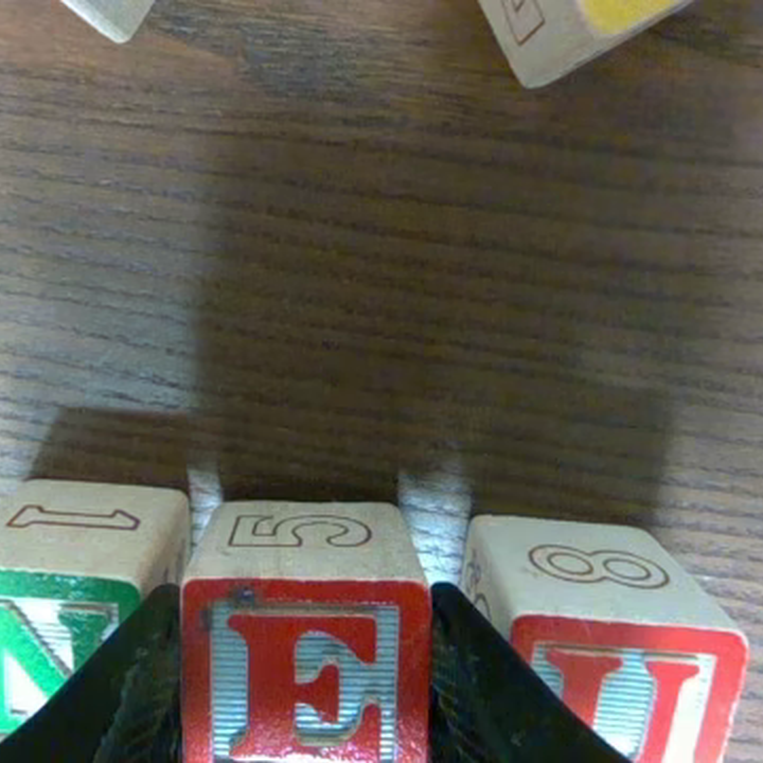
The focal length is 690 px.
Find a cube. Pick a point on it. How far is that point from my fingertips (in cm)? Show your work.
Where the fingertips would meet: pixel (286, 625), depth ~ 9.5 cm
Cube: pixel (304, 594), depth ~ 8.3 cm
Ahead = object depth - fingertip depth = 8.3 - 9.5 = -1.2 cm
Right of the fingertips ~ 0.2 cm
Down from the fingertips ~ -0.8 cm
Total distance = sqrt(ahead**2 + right**2 + down**2) = sqrt((-1.2)**2 + 0.2**2 + (-0.8)**2) = 1.5 cm
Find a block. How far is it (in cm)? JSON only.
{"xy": [37, 586], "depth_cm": 9.0}
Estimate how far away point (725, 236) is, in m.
0.102
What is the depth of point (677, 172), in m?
0.101
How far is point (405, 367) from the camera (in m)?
0.110
